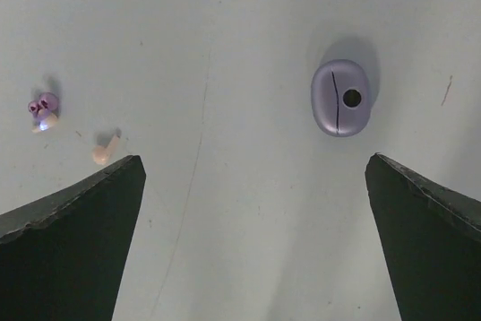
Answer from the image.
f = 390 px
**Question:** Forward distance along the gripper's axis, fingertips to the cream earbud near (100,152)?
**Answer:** 0.121 m

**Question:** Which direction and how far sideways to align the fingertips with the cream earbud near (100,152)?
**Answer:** 0.145 m left

